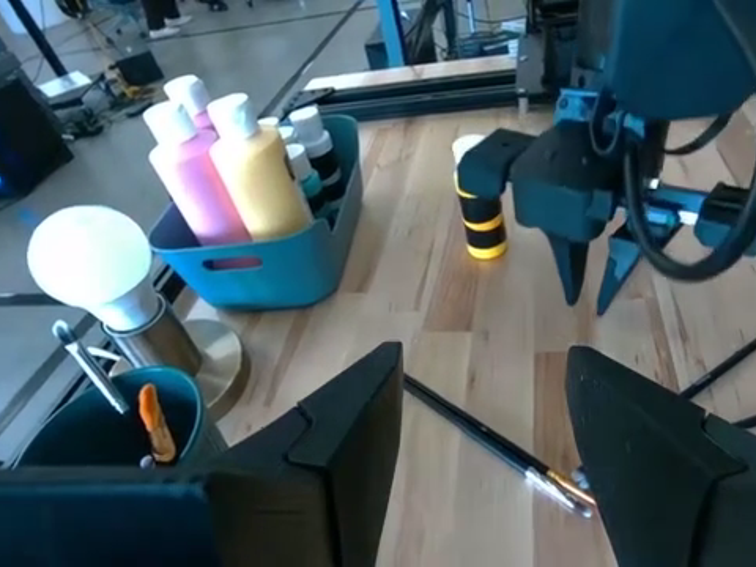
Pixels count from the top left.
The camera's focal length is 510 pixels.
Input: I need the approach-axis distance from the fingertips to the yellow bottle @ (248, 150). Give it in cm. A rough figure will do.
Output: 25 cm
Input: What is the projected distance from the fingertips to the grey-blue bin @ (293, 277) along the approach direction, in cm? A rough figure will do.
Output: 27 cm
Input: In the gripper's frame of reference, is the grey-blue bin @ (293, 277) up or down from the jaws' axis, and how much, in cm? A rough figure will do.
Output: 7 cm down
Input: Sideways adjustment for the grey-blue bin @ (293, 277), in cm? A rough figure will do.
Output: 13 cm left
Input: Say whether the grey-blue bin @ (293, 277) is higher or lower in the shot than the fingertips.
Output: higher
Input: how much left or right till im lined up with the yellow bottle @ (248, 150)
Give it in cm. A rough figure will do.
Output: 14 cm left
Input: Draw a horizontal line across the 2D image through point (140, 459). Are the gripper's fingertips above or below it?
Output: above
